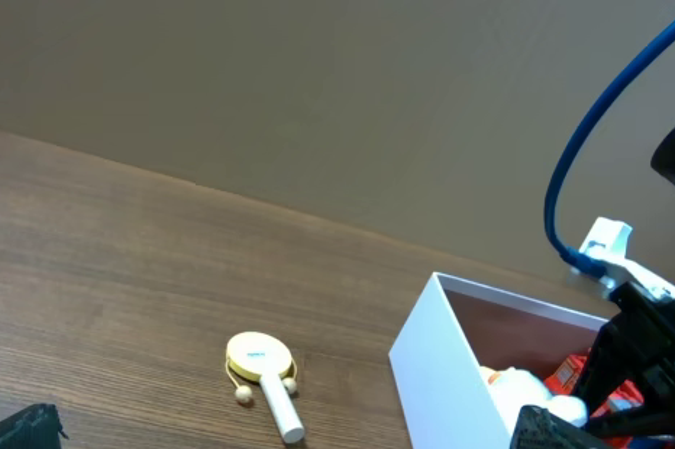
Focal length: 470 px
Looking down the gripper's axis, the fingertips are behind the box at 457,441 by 13.4cm.
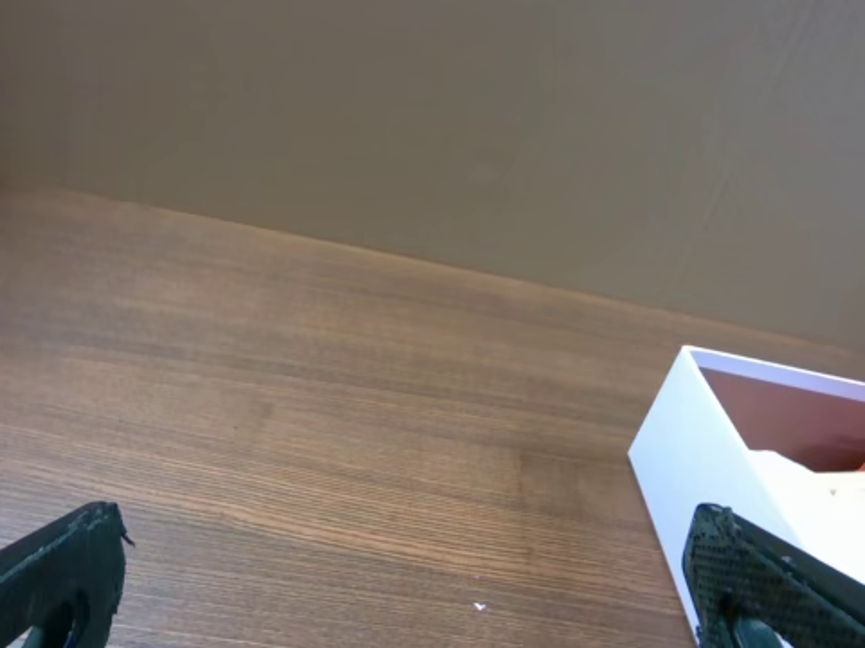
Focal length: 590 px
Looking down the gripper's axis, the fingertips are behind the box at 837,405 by 23.9cm.
